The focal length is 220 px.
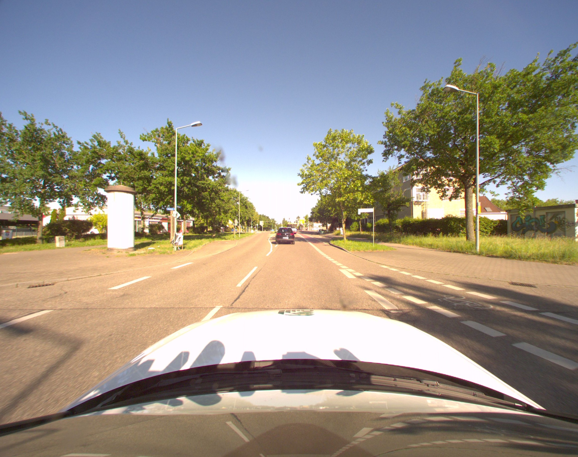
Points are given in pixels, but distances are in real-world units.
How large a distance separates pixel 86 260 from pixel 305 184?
15983mm

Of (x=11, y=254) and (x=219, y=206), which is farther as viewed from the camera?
(x=219, y=206)

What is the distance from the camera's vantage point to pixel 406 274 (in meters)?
7.31

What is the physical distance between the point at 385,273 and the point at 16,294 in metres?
10.4

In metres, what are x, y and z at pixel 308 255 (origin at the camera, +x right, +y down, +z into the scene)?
(0.90, 1.62, 12.44)

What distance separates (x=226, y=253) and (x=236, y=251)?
2.56ft

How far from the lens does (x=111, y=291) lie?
18.8 ft

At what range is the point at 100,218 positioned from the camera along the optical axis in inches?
1371

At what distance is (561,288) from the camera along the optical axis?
221 inches

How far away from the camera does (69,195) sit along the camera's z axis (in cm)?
1736

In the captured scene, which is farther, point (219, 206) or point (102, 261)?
point (219, 206)

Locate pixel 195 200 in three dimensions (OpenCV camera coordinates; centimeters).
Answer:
(-1049, -278, 2326)

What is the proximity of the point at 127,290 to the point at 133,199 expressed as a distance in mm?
10899

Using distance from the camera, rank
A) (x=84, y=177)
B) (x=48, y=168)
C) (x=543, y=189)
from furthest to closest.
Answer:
1. (x=84, y=177)
2. (x=48, y=168)
3. (x=543, y=189)

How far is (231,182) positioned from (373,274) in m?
19.7

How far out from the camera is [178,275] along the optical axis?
24.6ft

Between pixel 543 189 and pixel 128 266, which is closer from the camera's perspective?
pixel 128 266

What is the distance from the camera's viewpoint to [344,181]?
1782 cm

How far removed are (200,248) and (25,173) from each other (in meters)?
11.9

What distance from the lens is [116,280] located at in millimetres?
6798

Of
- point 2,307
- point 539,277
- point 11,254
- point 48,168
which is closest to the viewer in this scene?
point 2,307

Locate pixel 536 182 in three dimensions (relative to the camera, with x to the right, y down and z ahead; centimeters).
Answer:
(1620, -293, 1438)

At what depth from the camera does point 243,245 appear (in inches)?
794
